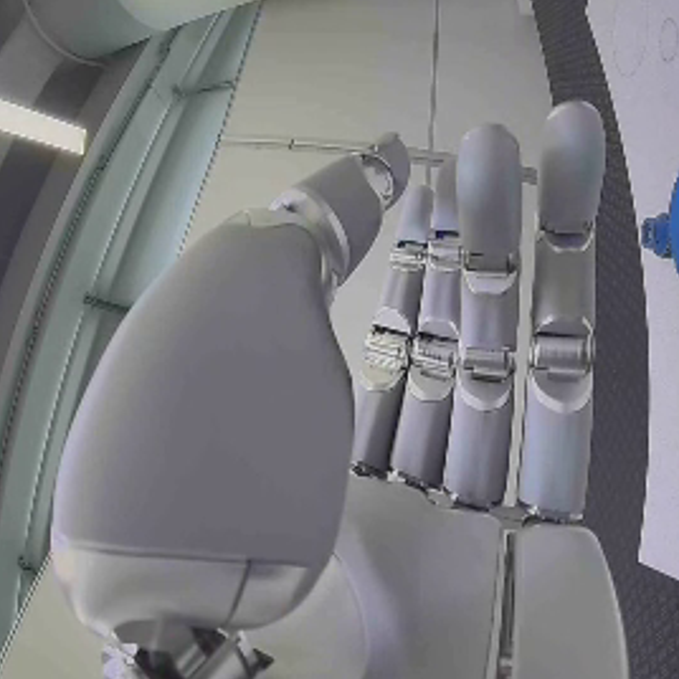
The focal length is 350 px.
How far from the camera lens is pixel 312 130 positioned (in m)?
1.075

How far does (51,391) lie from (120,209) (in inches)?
33.10

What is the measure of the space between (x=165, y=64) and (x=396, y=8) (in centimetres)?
145.6

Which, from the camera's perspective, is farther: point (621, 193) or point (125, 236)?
point (125, 236)

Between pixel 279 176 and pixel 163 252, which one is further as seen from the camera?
pixel 163 252

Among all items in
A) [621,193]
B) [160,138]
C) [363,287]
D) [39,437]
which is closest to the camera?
[621,193]

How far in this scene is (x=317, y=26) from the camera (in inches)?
45.20

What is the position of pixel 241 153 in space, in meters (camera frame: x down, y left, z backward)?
(-0.537, 0.356, -1.134)

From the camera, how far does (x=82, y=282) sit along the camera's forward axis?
4.569 ft

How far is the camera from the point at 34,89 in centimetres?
110.9

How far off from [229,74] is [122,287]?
1.164 metres

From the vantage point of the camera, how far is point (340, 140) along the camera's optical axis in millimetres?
1041

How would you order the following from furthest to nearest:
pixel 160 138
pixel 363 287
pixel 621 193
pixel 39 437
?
1. pixel 160 138
2. pixel 39 437
3. pixel 363 287
4. pixel 621 193

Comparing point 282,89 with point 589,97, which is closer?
point 589,97

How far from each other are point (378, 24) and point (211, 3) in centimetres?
70.2

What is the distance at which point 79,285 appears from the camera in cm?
137.8

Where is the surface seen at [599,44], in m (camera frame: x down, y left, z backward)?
(-0.201, -0.240, -0.210)

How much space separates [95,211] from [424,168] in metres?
1.544

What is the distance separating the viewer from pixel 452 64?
980 millimetres

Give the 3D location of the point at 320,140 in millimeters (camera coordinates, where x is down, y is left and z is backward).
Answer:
(-529, 61, -1060)

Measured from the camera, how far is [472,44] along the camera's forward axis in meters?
0.972

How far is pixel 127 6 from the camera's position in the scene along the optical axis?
3.366 feet

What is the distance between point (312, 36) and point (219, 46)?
1142mm
